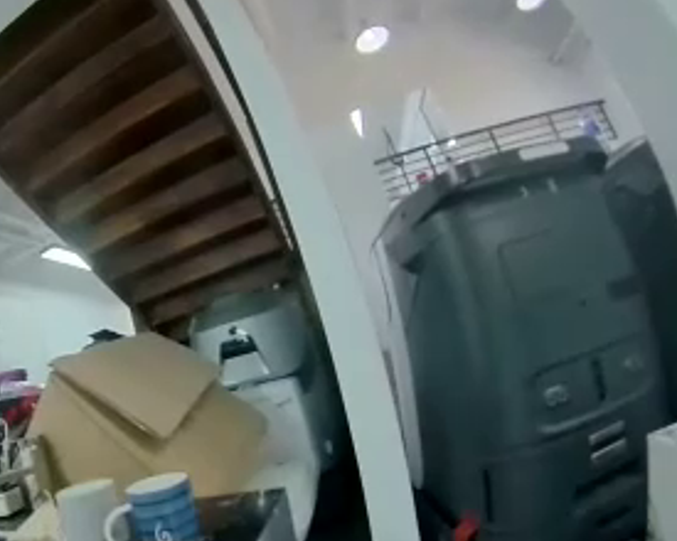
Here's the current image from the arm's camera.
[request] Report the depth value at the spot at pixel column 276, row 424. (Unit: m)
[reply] About 1.089 m.
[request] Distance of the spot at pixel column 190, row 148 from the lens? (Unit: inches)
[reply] About 73.4 in.
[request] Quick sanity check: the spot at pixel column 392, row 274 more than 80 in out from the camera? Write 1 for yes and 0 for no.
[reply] 0
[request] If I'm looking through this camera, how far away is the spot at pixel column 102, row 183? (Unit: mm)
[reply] About 1861 mm.
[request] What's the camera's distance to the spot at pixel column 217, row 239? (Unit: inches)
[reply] About 92.1 in.
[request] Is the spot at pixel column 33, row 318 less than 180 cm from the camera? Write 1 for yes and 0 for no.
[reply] 0
